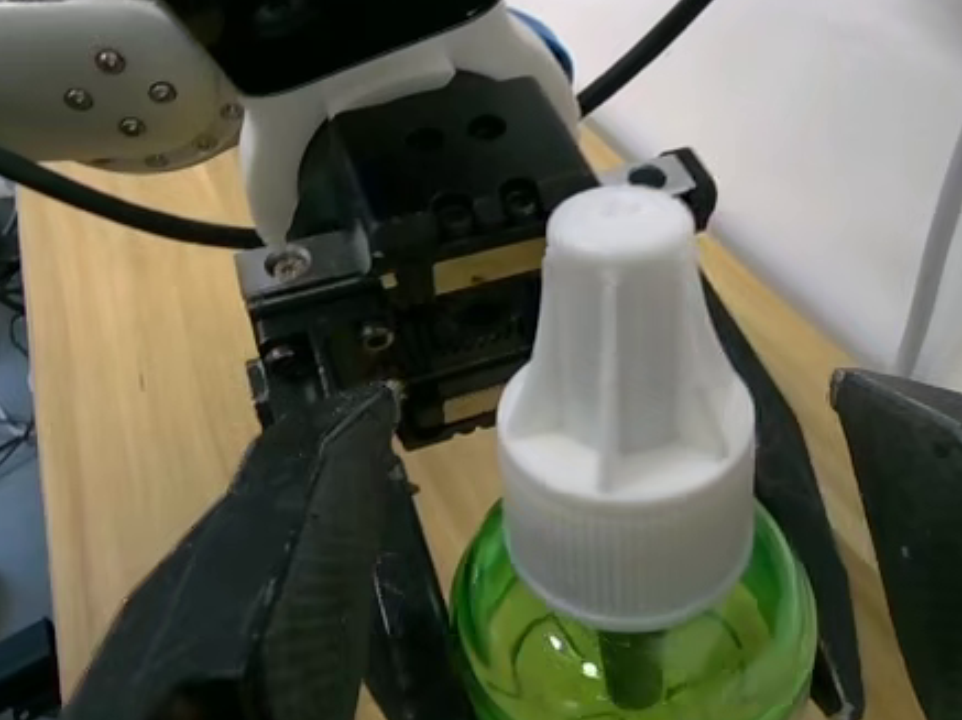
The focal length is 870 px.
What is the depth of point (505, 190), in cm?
13.5
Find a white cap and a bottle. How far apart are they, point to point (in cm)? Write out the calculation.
White cap: pixel (626, 421), depth: about 7.8 cm
Bottle: pixel (637, 604), depth: about 8.4 cm
Difference in the image plane: about 1.9 cm
Depth difference = 8.4 - 7.8 = 0.6 cm
Distance = sqrt(difference in the image plane^2 + depth difference^2) = sqrt(1.9^2 + 0.6^2) = 2.0 cm
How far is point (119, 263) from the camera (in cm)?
39.6
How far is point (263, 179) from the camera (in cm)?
15.4
